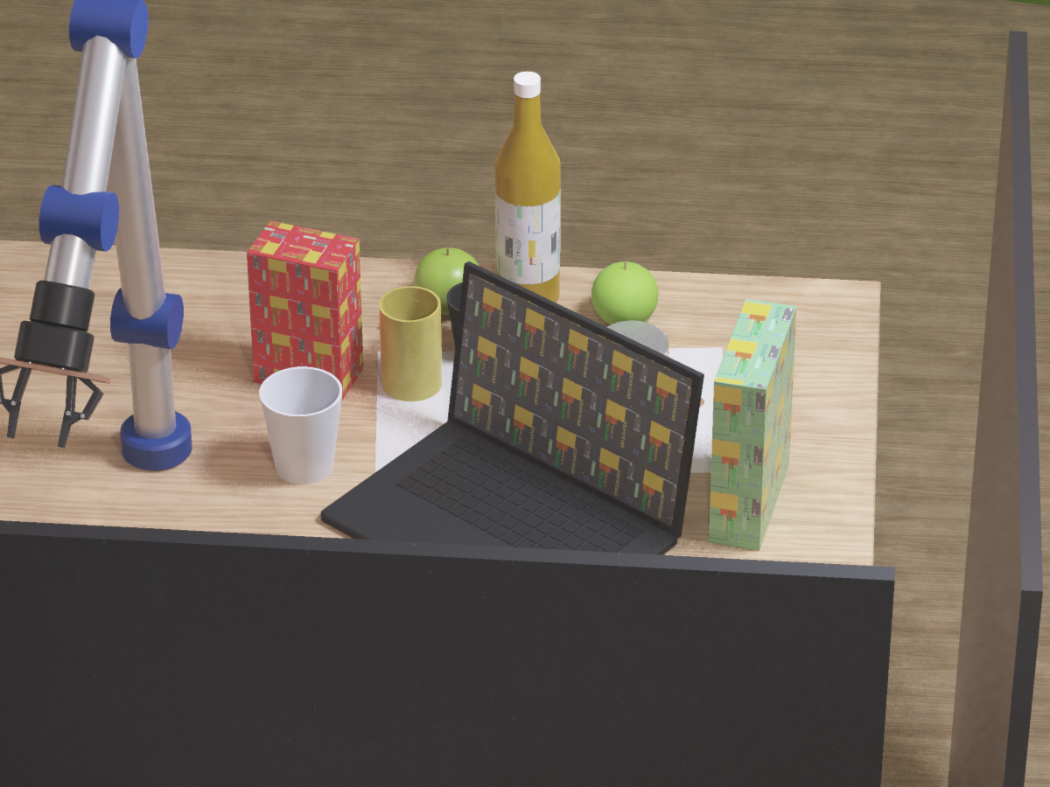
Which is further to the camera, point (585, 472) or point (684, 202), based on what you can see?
point (684, 202)

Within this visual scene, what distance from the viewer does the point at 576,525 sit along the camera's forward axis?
4.276 meters

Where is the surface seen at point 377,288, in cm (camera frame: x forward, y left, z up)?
(466.3, 17.6, 12.6)

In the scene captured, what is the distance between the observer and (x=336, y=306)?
440.2 cm

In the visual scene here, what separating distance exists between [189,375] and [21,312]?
24.3 centimetres

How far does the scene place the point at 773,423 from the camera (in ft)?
13.826

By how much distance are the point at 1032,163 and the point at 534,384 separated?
7.482 feet

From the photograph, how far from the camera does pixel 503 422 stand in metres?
4.376

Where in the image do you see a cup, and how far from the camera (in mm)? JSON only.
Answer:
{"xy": [302, 421], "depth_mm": 4291}

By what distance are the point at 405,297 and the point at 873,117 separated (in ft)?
7.242

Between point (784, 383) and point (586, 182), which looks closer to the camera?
point (784, 383)

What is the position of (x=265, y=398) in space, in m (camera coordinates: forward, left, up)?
(4.336, 0.287, -0.005)

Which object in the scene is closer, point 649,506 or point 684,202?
point 649,506

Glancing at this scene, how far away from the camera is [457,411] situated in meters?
4.418

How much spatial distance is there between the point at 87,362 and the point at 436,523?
501mm

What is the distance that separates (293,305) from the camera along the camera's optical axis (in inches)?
174.16

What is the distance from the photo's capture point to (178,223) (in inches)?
247.59

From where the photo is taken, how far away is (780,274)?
242.85 inches
